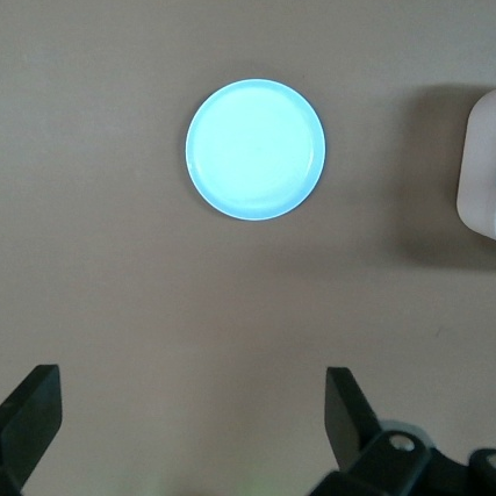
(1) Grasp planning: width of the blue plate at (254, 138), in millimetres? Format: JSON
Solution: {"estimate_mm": 184}
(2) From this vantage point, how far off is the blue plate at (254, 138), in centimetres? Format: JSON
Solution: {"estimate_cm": 60.9}
